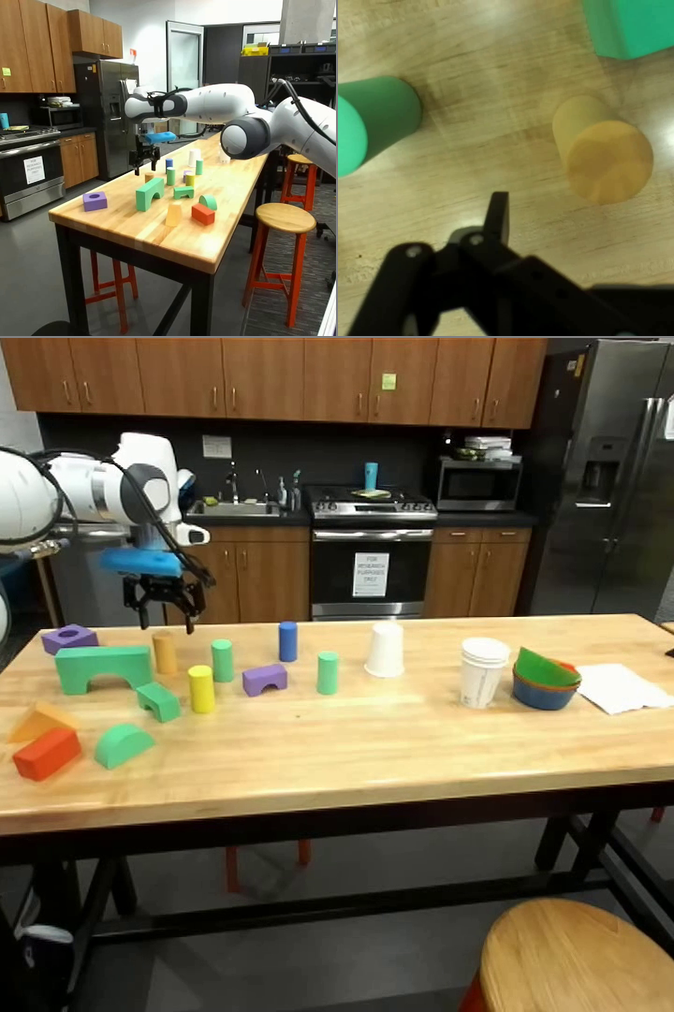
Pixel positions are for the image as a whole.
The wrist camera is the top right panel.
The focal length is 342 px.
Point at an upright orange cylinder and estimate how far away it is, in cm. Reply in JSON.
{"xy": [610, 160], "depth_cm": 14.1}
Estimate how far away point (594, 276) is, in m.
0.252
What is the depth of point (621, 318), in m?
0.073
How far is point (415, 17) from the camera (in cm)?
19.7
